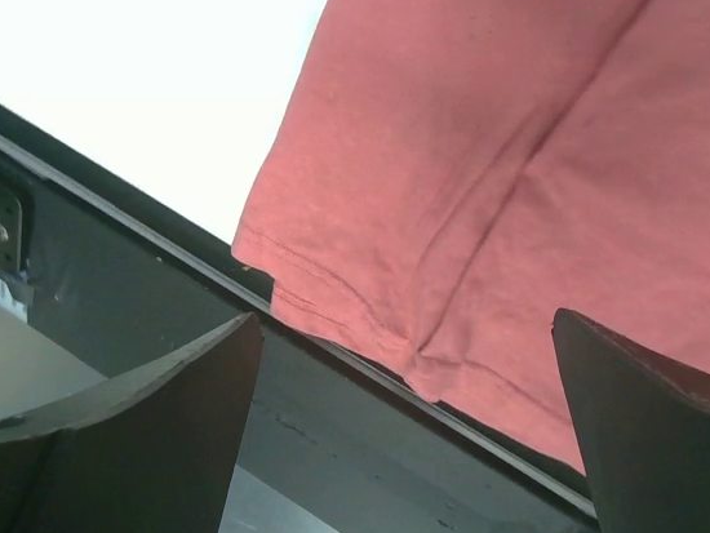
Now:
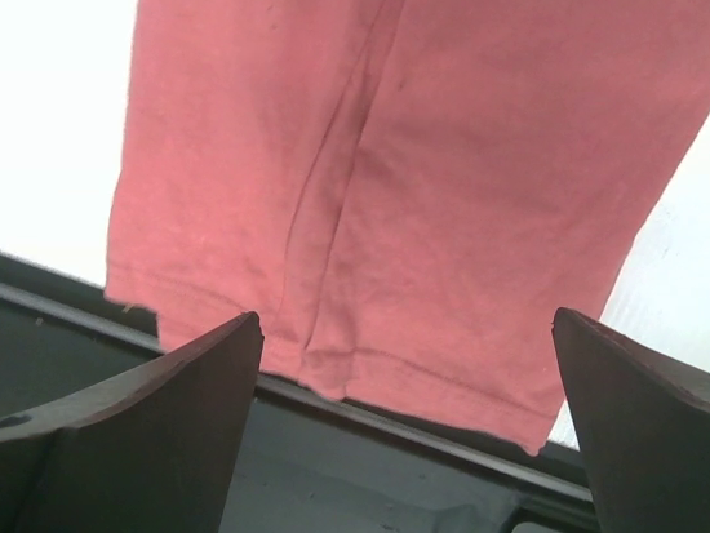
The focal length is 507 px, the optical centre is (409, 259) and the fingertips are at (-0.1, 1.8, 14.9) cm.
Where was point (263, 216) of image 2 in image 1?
[406, 216]
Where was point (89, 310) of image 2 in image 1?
[210, 261]
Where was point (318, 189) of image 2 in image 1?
[473, 206]
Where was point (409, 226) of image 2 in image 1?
[552, 258]
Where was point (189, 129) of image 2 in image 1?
[354, 116]
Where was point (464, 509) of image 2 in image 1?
[521, 526]
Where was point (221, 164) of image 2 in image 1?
[377, 157]
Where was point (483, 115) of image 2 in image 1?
[664, 168]
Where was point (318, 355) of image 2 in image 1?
[430, 361]
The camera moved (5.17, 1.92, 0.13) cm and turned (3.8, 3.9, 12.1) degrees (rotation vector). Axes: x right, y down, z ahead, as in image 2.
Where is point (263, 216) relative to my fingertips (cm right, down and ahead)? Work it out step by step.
Same point in image 1: (406, 216)
Lens distortion: small
Without the rotation = (406, 216) rotated by (-3.8, -3.9, -12.1) degrees = (366, 255)
Shift in x = 366 - 263 = 103 px
Pixels from centre = 366 - 409 = -43 px
Depth = (focal length * move right - pixels from centre * move ahead) / shift = (507 * 5.17 - (-43) * 0.13) / 103 = (2621.19 - (-5.59)) / 103 = 2626.78 / 103 = 25.5 cm
Right of the camera = (x - centre x) * depth / focal length = (263 - 409) * 25.5 / 507 = -7.3 cm
Down from the camera = (y - centre y) * depth / focal length = (216 - 259) * 25.5 / 507 = -2.2 cm
Offset = (right, down, depth) - fingertips = (-7.3, -2.2, 25.5) - (-0.1, 1.8, 14.9) = (-7.2, -4.0, 10.6) cm
Would closing now pinch that exact spot? no
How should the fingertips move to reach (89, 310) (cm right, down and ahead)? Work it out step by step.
Same point in image 1: (210, 261)
Lens distortion: small
Without the rotation = (210, 261) rotated by (-3.8, -3.9, -12.1) degrees = (177, 342)
Shift in x = 177 - 89 = 88 px
Pixels from centre = 177 - 409 = -232 px
Depth = (focal length * move right - pixels from centre * move ahead) / shift = (507 * 5.17 - (-232) * 0.13) / 88 = (2621.19 - (-30.16)) / 88 = 2651.35 / 88 = 30.1 cm
Right of the camera ≈ -19.2 cm
Down from the camera ≈ 3.1 cm
Offset = (right, down, depth) - fingertips = (-19.2, 3.1, 30.1) - (-0.1, 1.8, 14.9) = (-19.1, 1.3, 15.2) cm
Would closing now pinch that exact spot? no
